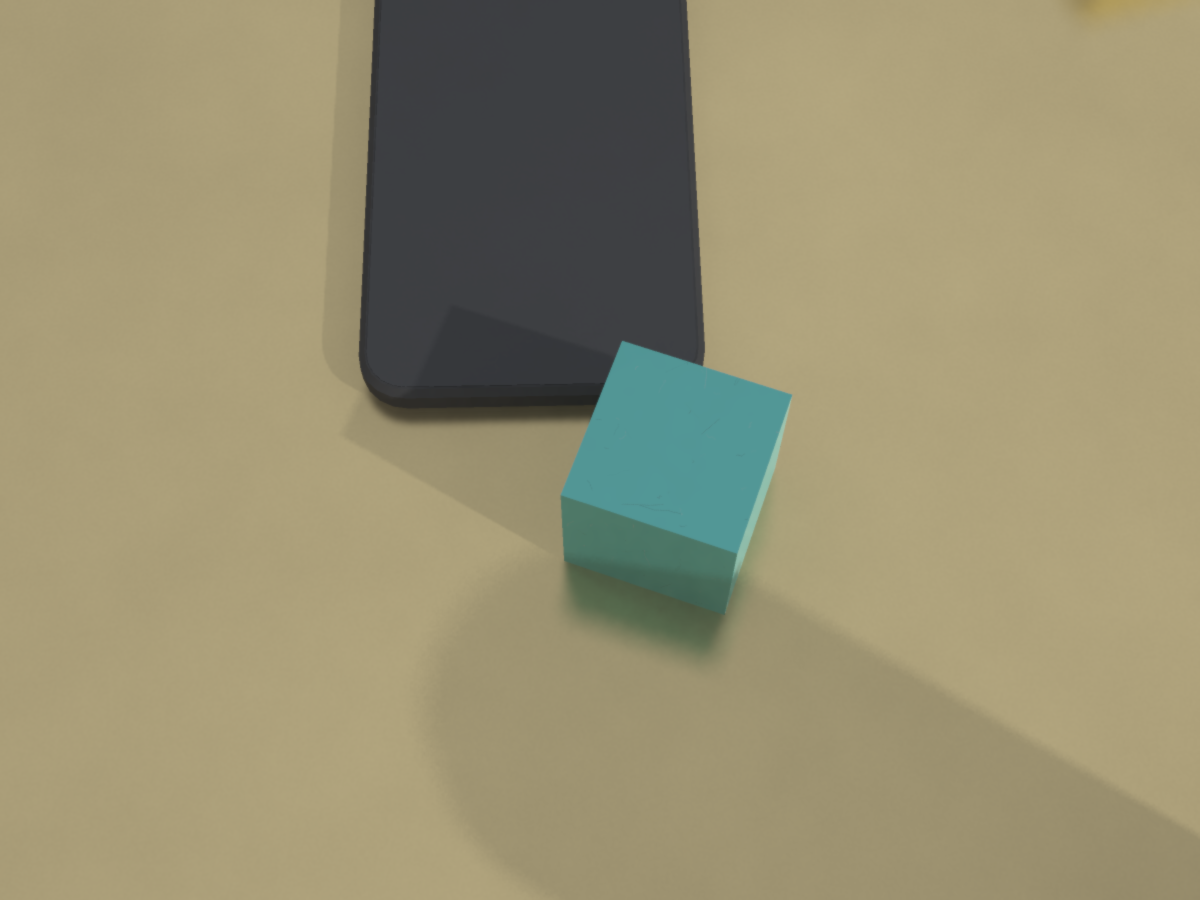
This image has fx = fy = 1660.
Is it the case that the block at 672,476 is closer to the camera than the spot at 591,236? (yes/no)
yes
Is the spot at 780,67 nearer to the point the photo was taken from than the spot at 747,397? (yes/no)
no
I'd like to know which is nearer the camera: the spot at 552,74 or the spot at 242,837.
the spot at 242,837
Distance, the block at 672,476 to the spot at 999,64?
around 156 mm
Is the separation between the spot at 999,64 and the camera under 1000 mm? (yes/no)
yes
